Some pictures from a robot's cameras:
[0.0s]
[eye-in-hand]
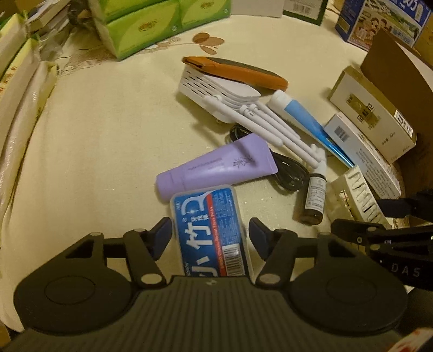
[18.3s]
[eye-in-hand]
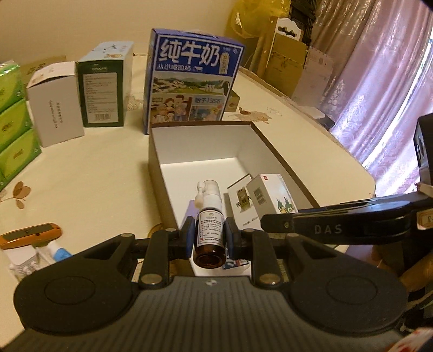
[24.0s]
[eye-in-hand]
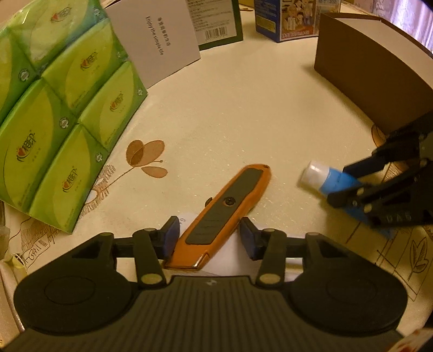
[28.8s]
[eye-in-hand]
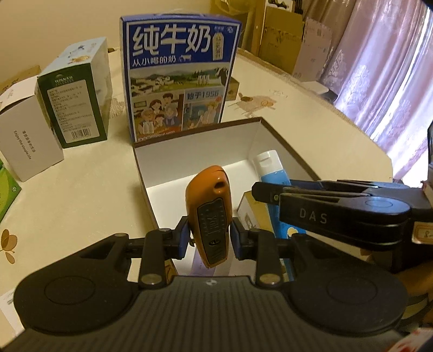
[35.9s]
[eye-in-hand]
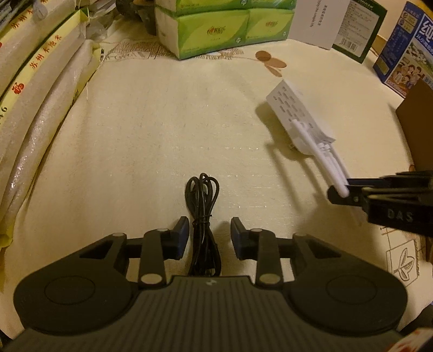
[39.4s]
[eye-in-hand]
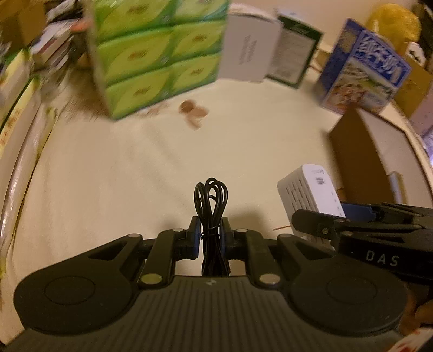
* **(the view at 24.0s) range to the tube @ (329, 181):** 7.0 in
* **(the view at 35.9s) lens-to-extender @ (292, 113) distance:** 7.5 in
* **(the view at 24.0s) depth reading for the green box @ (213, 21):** 13.3 in
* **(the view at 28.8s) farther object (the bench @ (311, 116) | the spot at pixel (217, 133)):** the bench @ (311, 116)
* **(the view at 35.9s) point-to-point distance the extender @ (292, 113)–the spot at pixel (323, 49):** 14.6 in
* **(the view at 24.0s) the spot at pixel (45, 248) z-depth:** 8.7 in
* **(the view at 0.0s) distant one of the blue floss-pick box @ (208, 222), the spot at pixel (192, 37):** the spot at pixel (192, 37)
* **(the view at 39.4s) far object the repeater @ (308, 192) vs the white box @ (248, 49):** the white box
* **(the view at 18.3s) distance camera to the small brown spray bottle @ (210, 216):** 5.6 in
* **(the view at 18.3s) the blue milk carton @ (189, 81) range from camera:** 18.4 in
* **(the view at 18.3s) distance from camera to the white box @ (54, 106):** 14.4 in
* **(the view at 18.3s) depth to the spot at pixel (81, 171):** 15.6 in
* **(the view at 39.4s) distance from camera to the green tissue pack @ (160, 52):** 12.0 in
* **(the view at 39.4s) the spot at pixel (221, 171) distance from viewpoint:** 12.9 in
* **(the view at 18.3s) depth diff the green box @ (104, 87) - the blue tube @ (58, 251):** 7.6 in
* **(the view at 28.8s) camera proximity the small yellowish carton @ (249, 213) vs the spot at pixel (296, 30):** the small yellowish carton @ (249, 213)
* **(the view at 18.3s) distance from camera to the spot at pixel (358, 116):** 52.1 in
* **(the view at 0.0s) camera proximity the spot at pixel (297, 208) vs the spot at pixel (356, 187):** the spot at pixel (356, 187)
